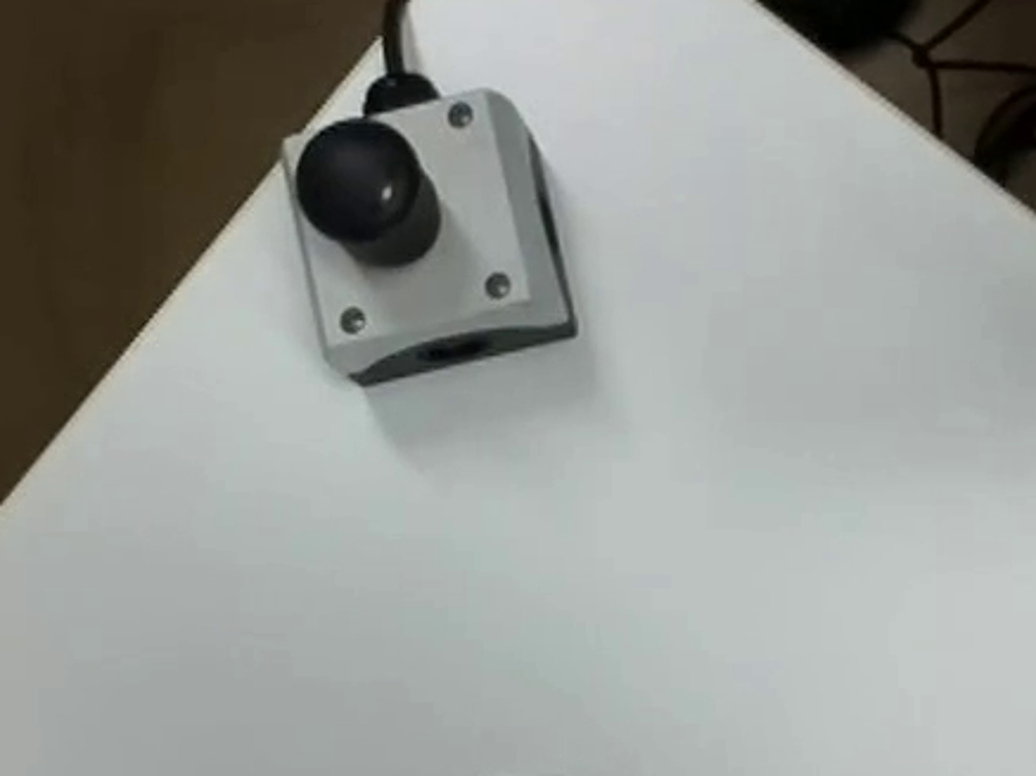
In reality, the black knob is 47 mm wide.
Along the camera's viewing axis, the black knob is 518 mm out.
